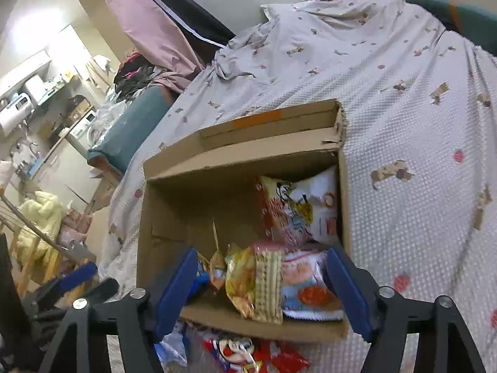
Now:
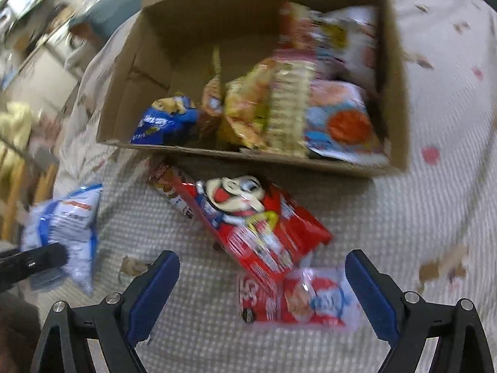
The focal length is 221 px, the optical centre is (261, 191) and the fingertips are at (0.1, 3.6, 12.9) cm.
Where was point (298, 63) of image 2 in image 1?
[270, 254]
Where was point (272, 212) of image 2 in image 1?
[259, 361]
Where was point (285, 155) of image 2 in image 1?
[268, 323]
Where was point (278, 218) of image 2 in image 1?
[262, 364]
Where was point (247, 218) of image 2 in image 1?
[243, 366]
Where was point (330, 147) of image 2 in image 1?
[302, 309]
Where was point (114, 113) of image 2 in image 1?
[146, 276]
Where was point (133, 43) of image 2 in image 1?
[147, 216]
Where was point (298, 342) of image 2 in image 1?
out of view
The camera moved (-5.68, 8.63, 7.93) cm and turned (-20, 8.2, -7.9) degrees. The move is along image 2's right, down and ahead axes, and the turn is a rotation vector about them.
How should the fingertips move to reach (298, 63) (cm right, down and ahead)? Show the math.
Match in image 1: (270, 254)
Lens distortion: too large to triangulate
Depth ≈ 15.4 cm
Right of the camera ≈ 2.9 cm
Down from the camera ≈ -10.3 cm
From the fingertips = (right, down, depth) - fingertips = (2.9, -10.3, 15.4) - (0.1, 3.6, 12.9) = (2.8, -13.9, 2.5) cm
Would the fingertips close on that exact spot? no
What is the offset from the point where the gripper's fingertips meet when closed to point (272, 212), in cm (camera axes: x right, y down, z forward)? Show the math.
Match in image 1: (259, 361)
Lens distortion: too large to triangulate
Depth ≈ 14.0 cm
Right of the camera = (x - centre x) * depth / focal length = (272 - 261) * 14.0 / 221 = 0.7 cm
Down from the camera = (y - centre y) * depth / focal length = (212 - 191) * 14.0 / 221 = 1.3 cm
From the fingertips = (right, down, depth) - fingertips = (0.7, 1.3, 14.0) - (0.1, 3.6, 12.9) = (0.6, -2.3, 1.1) cm
Would the fingertips close on that exact spot? no
